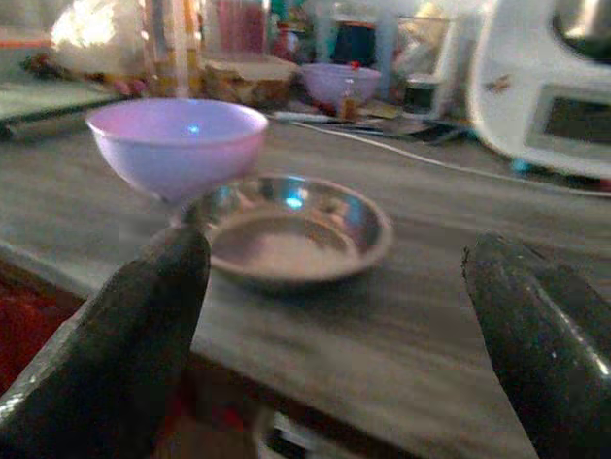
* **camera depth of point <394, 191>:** 36.5cm.
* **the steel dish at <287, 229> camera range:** 27.9cm.
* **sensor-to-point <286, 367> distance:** 17.9cm.
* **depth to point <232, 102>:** 57.1cm.
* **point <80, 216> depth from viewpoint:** 29.9cm.
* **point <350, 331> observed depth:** 20.2cm.
